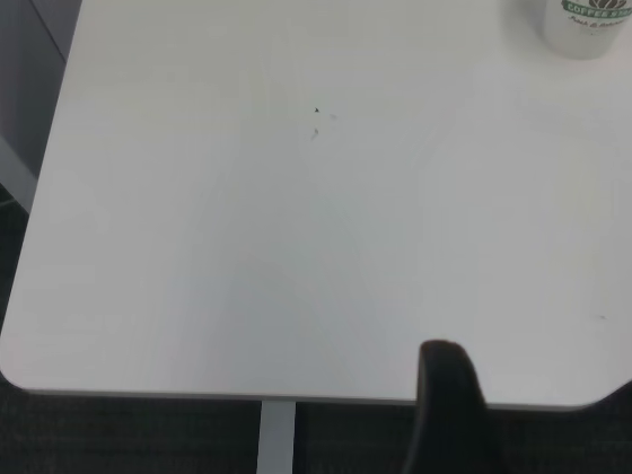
Which is nearest the camera out of pixel [260, 473] and pixel [453, 274]? Pixel [453, 274]
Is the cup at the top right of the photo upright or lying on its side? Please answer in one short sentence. The cup is upright.
Could you check which is nearer to the camera, pixel [404, 68] or the spot at [275, 450]? Pixel [404, 68]
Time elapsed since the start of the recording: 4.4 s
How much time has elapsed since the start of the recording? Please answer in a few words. 4.4 seconds
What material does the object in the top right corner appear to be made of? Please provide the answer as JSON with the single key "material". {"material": "paper"}
Could you check if pixel [94, 2] is closer to the camera than 1500 mm? Yes
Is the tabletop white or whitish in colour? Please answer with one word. Yes
